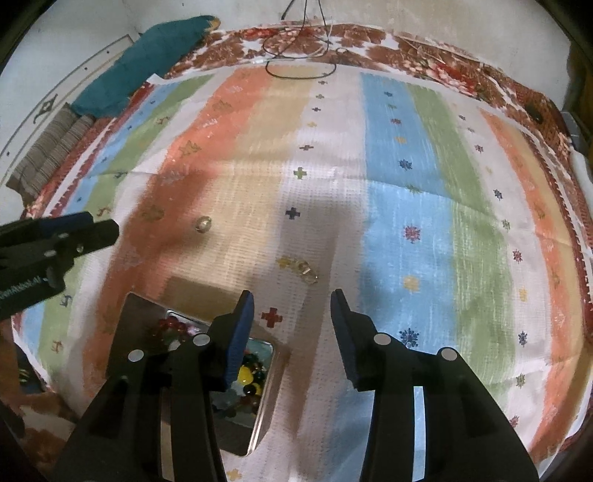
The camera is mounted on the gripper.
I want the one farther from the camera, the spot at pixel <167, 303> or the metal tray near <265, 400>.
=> The spot at pixel <167, 303>.
